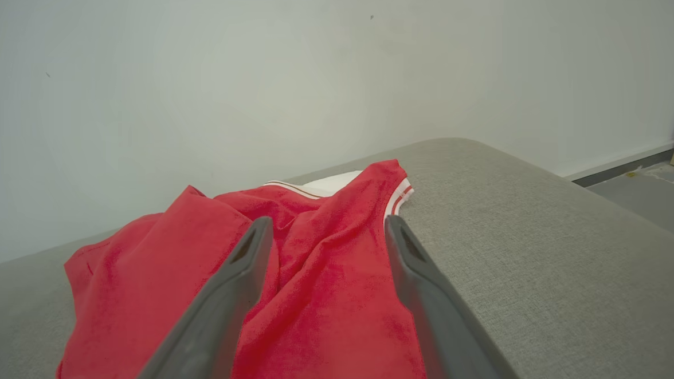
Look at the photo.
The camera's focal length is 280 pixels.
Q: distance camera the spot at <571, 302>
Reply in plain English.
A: It's roughly 18cm from the lens.
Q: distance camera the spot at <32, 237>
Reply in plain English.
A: It's roughly 58cm from the lens.
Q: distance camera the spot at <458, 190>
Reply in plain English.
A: It's roughly 32cm from the lens.
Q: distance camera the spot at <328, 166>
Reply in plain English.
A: It's roughly 65cm from the lens.
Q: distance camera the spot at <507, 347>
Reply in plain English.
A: It's roughly 16cm from the lens.
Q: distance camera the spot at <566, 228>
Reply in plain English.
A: It's roughly 24cm from the lens.
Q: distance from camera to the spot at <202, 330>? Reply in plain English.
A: The camera is 6cm from the spot at <202, 330>.
